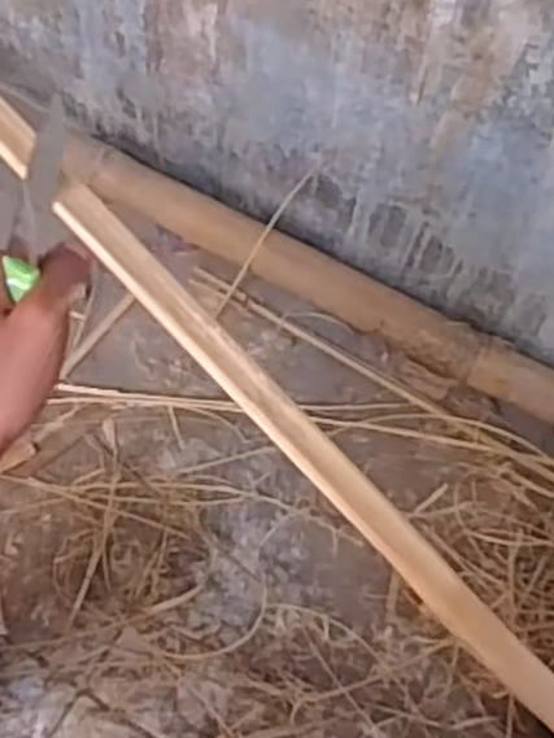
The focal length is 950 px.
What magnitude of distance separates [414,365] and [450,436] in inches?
3.97

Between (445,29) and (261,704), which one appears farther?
(261,704)

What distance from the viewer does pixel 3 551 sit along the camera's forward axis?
1.046m

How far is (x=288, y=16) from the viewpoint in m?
0.965

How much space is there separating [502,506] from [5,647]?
58.0 cm

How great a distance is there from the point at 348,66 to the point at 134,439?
1.609 ft

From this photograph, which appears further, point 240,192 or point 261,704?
point 240,192

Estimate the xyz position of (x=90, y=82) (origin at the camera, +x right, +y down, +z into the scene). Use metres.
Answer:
(-0.248, -0.382, 1.241)

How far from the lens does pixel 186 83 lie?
1150 mm

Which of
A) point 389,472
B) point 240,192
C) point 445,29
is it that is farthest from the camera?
point 240,192

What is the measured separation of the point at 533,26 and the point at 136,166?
0.561m

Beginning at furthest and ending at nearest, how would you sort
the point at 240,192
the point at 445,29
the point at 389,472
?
the point at 240,192
the point at 389,472
the point at 445,29

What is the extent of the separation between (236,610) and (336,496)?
688 mm

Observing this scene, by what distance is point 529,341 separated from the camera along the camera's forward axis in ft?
3.849

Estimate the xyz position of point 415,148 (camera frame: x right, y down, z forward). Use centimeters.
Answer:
(14.8, -23.8, 101.8)

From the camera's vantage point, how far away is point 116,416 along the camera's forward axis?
1.141 meters

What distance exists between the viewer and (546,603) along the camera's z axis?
1059mm

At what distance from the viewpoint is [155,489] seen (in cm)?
109.8

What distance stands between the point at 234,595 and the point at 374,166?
50.5cm

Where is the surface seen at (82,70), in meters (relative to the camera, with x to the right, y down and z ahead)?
(-0.256, -0.393, 1.226)

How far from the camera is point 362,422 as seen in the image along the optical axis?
3.776 feet

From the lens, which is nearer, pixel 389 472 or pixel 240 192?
pixel 389 472

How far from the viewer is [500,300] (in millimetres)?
1147
